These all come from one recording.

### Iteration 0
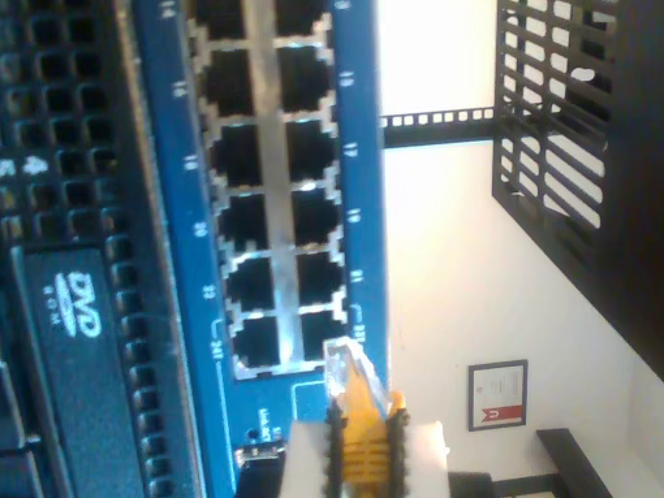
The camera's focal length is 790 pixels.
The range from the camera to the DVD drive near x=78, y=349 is 15.7 cm.
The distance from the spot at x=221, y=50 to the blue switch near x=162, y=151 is 2.2 cm.

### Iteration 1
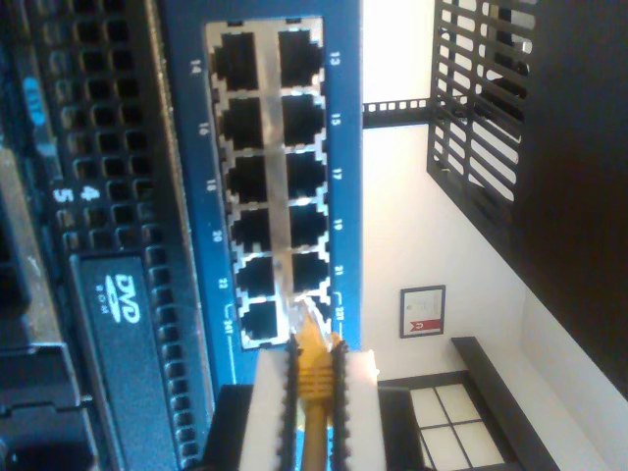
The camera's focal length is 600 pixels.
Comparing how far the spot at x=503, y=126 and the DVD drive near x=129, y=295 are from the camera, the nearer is the DVD drive near x=129, y=295.
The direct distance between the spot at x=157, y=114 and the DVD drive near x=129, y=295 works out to 4.5 cm.
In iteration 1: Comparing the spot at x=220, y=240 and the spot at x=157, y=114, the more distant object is the spot at x=220, y=240.

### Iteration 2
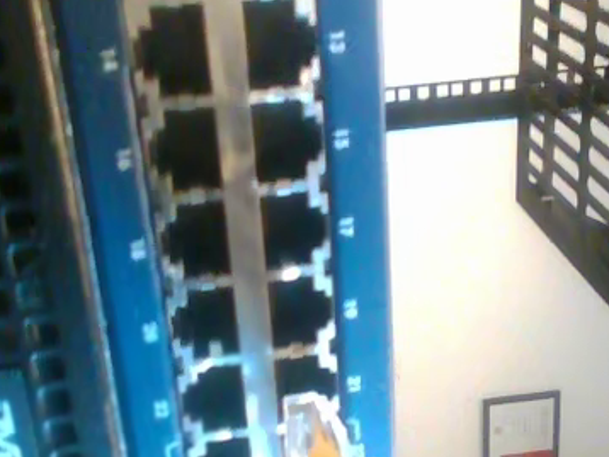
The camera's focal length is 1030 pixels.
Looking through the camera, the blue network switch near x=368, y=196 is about 15.8 cm away.

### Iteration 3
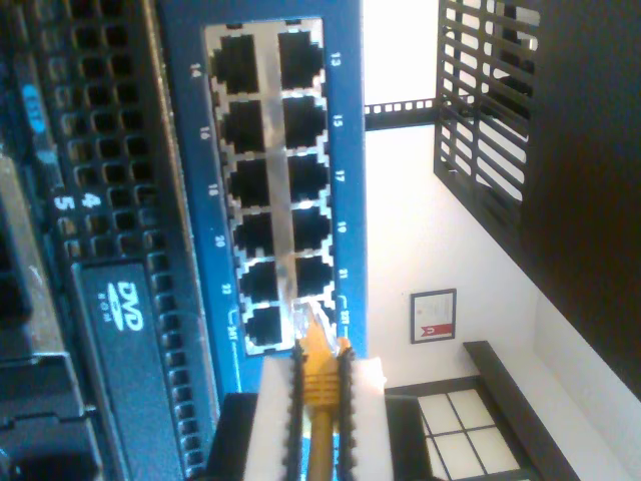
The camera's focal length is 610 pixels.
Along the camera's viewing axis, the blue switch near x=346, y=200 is 15.6 cm out.
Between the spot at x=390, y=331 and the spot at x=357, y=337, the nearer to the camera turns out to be the spot at x=357, y=337.
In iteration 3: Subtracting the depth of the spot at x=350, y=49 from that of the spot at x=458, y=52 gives 36.9 cm.
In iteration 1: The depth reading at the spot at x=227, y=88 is 13.8 cm.

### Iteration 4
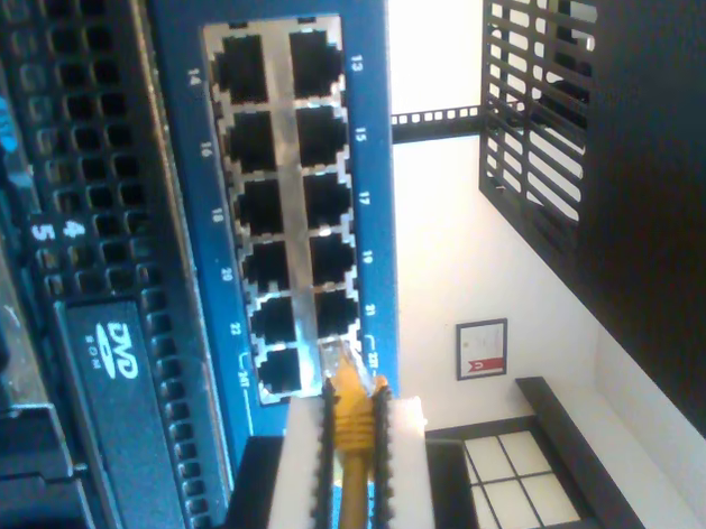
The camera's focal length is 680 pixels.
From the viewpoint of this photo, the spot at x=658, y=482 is 253.9 cm away.
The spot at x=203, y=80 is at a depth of 13.1 cm.

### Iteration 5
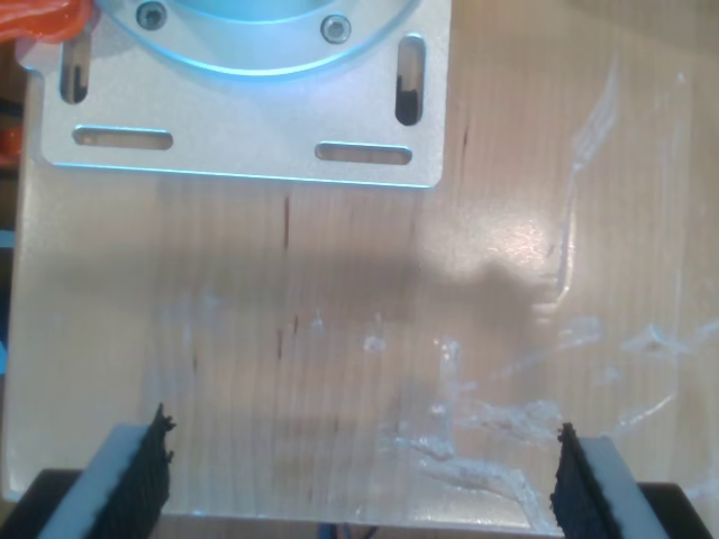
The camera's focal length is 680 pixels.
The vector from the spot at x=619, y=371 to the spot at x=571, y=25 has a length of 11.5 cm.
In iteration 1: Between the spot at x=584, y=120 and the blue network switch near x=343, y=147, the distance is 21.8 cm.
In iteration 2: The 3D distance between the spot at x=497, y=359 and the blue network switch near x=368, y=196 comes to 256.0 cm.
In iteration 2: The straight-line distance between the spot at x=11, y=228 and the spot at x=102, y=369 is 2.6 cm.
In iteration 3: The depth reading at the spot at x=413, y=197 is 252.9 cm.
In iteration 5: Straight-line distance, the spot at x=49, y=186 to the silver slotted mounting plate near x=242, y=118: 6.4 cm.
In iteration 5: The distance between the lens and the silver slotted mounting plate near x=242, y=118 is 21.5 cm.
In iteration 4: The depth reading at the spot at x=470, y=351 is 276.2 cm.
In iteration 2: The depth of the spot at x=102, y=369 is 15.3 cm.
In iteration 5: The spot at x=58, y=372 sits 21.6 cm from the camera.
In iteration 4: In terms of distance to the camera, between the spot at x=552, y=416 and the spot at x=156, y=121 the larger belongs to the spot at x=552, y=416.
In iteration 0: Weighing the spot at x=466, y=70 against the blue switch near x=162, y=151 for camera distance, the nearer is the blue switch near x=162, y=151.
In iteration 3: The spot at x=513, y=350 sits 291.7 cm from the camera.
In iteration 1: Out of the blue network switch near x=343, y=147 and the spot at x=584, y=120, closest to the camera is the blue network switch near x=343, y=147.
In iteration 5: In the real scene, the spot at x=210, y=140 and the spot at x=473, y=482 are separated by 13.8 cm, point to point.
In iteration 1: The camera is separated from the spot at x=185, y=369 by 15.6 cm.
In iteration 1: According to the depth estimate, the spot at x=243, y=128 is 14.3 cm from the camera.
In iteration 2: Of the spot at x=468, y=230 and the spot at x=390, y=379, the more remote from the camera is the spot at x=468, y=230.
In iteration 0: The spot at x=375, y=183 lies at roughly 16.4 cm from the camera.
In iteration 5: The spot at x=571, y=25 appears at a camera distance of 22.7 cm.
